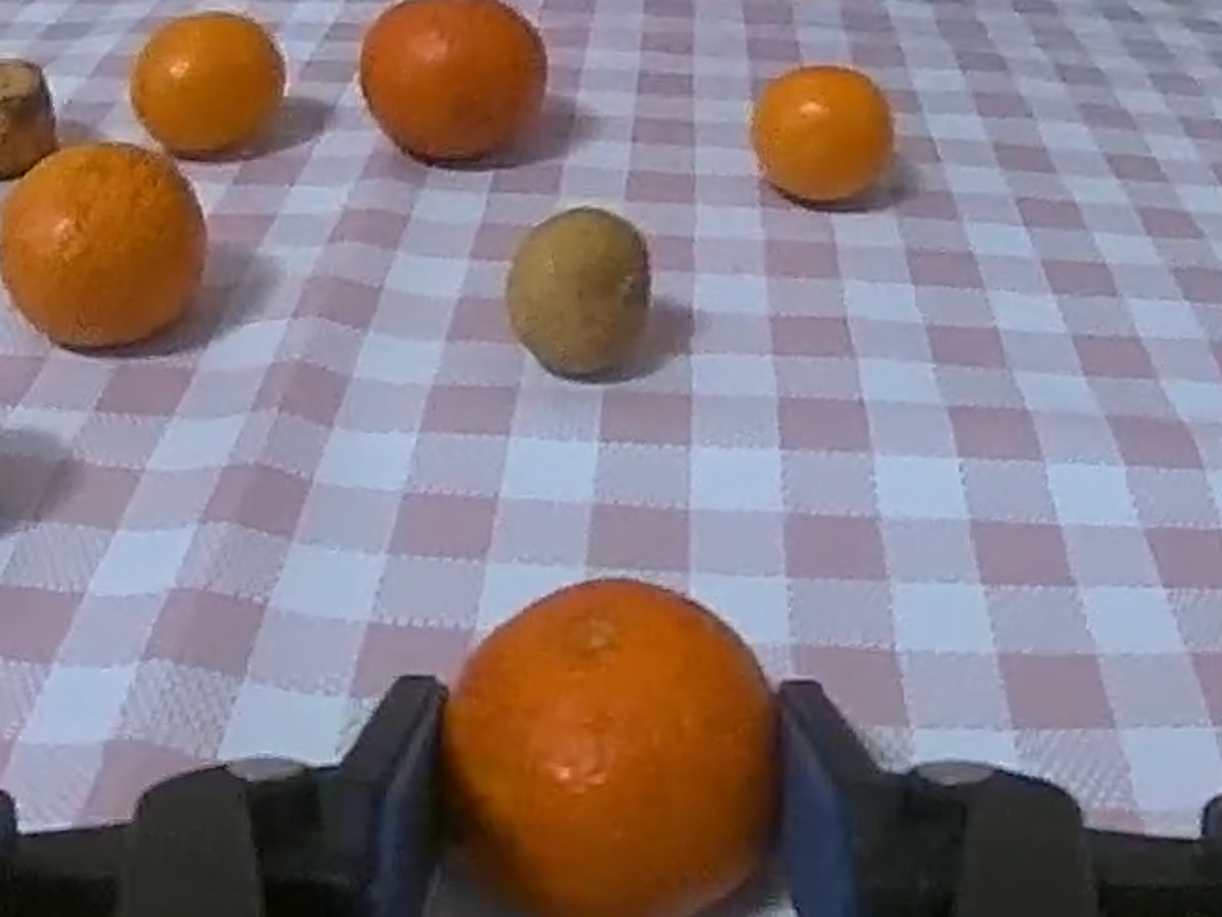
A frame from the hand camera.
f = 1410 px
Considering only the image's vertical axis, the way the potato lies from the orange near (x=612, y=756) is up.
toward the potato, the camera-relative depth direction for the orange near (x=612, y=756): farther
